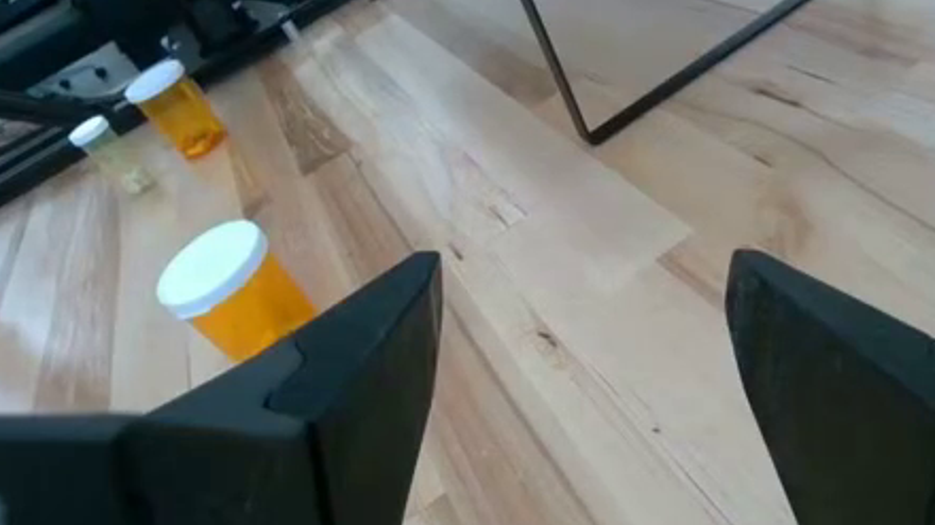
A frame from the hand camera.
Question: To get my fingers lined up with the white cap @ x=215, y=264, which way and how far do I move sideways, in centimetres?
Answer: 13.1 left

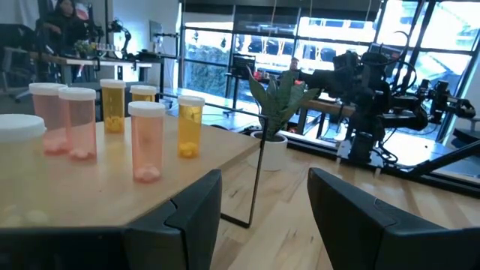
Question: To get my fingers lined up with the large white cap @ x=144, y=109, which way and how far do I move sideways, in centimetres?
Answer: 8.3 left

